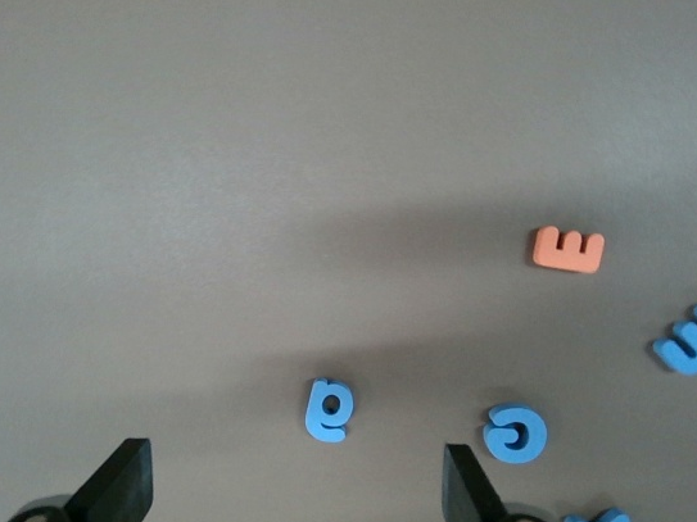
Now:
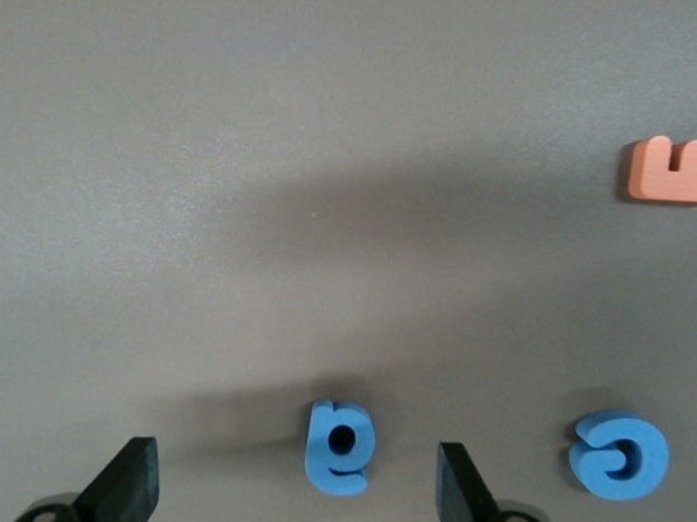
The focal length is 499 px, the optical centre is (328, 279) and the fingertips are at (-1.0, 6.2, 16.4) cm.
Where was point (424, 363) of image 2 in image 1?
[390, 359]
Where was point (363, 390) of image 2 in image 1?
[348, 374]
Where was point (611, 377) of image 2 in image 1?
[514, 380]
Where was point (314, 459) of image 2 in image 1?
[311, 416]
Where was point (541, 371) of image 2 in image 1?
[467, 372]
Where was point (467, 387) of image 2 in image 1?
[418, 378]
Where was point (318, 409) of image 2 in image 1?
[317, 383]
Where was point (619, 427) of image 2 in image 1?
[515, 414]
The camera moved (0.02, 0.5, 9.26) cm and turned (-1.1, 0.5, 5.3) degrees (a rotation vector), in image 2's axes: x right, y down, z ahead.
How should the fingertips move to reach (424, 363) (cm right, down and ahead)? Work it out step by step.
In image 1: (390, 359)
Lens distortion: small
Corrected for the turn = (390, 359) rotated by (1.1, -0.5, -5.3) degrees = (392, 343)
Parallax in x = 392 − 424 = -32 px
Pixels from centre = 392 − 328 = 64 px
Depth = (focal length × move right − pixels from centre × move ahead) ÷ parallax = (499 × 0.02 − 64 × 9.26) ÷ (-32) = (9.98 − 592.64) ÷ (-32) = -582.66 ÷ (-32) = 18.2 cm
Right of the camera = (x − centre x) × depth ÷ focal length = (424 − 328) × 18.2 ÷ 499 = 3.5 cm
Down from the camera = (y − centre y) × depth ÷ focal length = (363 − 279) × 18.2 ÷ 499 = 3.1 cm
Offset = (right, down, depth) − fingertips = (3.5, 3.1, 18.2) − (-1.0, 6.2, 16.4) = (4.5, -3.1, 1.8) cm
If I closed now, would that point be between the fingertips? no
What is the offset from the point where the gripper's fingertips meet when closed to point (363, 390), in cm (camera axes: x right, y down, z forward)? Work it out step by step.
In image 1: (348, 374)
Lens distortion: small
Corrected for the turn = (348, 374) rotated by (1.1, -0.5, -5.3) degrees = (352, 362)
Parallax in y = 362 − 390 = -28 px
Pixels from centre = 362 − 279 = 83 px
Depth = (focal length × move down − pixels from centre × move ahead) ÷ parallax = (499 × 0.5 − 83 × 9.26) ÷ (-28) = (249.5 − 768.58) ÷ (-28) = -519.08 ÷ (-28) = 18.5 cm
Right of the camera = (x − centre x) × depth ÷ focal length = (363 − 328) × 18.5 ÷ 499 = 1.3 cm
Down from the camera = (y − centre y) × depth ÷ focal length = (390 − 279) × 18.5 ÷ 499 = 4.1 cm
Offset = (right, down, depth) − fingertips = (1.3, 4.1, 18.5) − (-1.0, 6.2, 16.4) = (2.3, -2.1, 2.1) cm
If I closed now, would that point be between the fingertips? no
